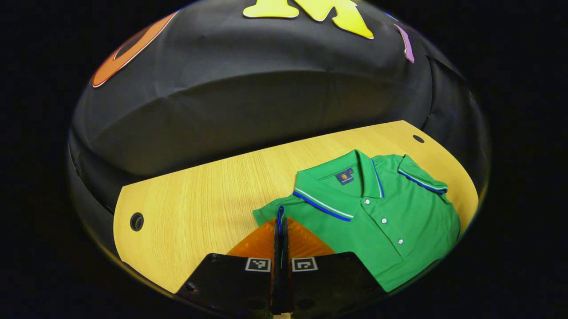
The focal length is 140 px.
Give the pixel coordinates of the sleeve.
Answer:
(270,215)

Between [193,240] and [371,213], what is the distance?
0.256 m

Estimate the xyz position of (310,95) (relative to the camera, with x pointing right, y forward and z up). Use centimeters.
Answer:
(5.4, 25.3, 15.4)

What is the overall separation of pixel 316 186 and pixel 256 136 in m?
0.164

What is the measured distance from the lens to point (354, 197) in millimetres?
183

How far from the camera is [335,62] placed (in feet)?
0.675

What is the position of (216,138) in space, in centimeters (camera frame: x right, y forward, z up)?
(-12.9, 24.7, 5.4)

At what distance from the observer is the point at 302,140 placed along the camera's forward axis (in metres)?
0.309

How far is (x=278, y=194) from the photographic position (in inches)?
8.00

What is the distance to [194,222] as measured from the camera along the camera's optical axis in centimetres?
16.6

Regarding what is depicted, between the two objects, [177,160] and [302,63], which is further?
[177,160]

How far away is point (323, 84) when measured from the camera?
9.48 inches

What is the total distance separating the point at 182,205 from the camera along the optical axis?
0.188 m

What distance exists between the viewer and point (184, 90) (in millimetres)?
159

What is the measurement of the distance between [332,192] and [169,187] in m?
0.309

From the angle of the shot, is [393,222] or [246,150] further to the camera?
[246,150]

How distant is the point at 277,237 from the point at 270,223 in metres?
0.029
